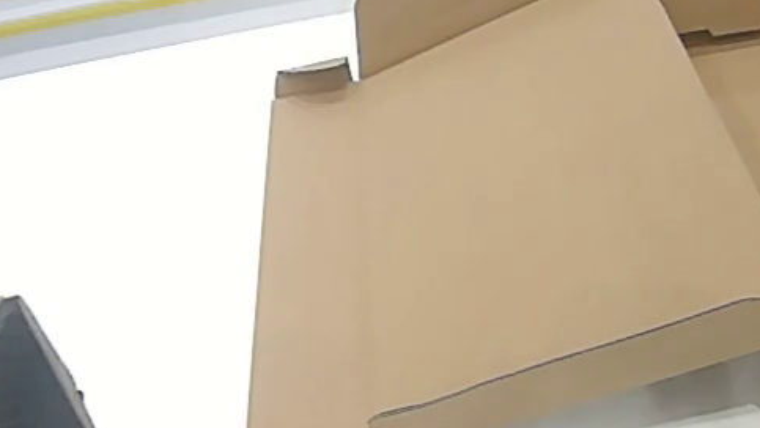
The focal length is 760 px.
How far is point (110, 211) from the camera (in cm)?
51.2
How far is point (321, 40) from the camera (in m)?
0.602
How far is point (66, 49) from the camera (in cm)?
224.3
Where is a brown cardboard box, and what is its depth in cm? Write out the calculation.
Position in the image: (518, 222)
Endpoints: (260, 280), (711, 106)
Span in pixels = √((711 - 260)² + (280 - 106)²) = 483 px
Real span ≈ 26.6 cm
Distance = focal length × real span / span in pixels = 760 × 26.6 / 483 = 41.9 cm
